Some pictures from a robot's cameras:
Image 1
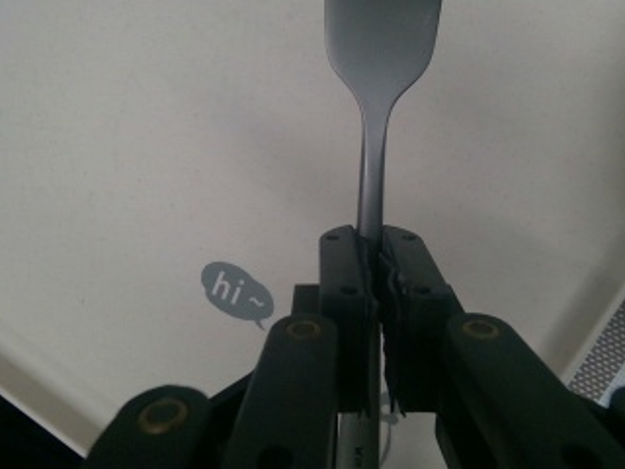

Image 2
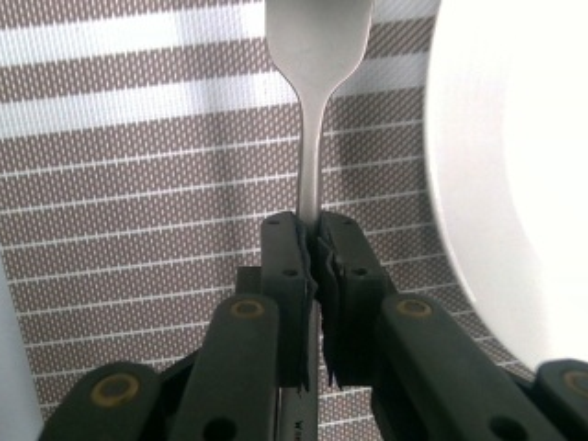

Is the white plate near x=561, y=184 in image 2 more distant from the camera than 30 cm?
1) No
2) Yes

1)

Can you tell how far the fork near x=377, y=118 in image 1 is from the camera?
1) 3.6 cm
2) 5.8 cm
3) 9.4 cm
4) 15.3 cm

3)

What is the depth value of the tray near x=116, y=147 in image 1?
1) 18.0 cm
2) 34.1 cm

1)

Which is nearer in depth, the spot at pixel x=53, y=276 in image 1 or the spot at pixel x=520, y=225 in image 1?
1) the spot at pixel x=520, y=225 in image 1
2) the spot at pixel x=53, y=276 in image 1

1)

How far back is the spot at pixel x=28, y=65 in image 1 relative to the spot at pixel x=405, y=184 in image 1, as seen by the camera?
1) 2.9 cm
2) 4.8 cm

1)

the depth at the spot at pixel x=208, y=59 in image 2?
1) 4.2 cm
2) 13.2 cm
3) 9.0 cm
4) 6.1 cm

2)

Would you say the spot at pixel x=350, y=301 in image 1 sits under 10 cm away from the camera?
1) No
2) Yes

2)

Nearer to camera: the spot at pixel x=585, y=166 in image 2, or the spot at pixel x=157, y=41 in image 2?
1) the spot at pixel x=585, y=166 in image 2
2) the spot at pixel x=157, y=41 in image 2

2)

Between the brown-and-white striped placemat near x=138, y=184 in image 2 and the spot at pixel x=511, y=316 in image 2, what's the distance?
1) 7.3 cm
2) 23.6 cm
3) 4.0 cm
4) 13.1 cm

4)

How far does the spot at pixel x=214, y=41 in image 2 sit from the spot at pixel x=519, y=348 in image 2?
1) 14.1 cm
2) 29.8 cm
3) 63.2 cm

1)

